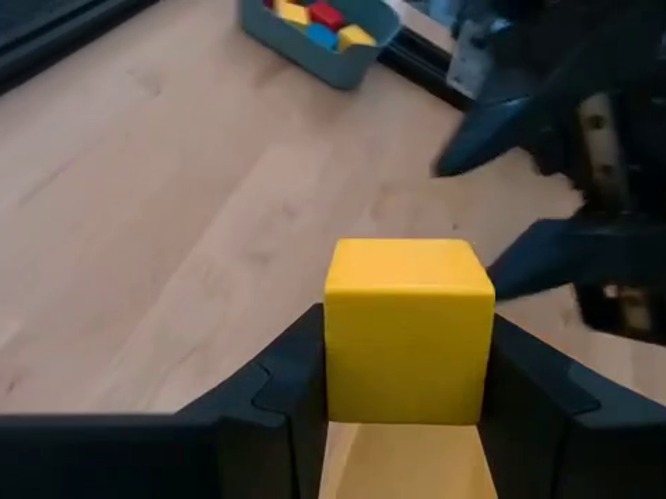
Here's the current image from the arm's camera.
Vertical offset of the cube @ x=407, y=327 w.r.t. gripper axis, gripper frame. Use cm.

up: 1.6 cm

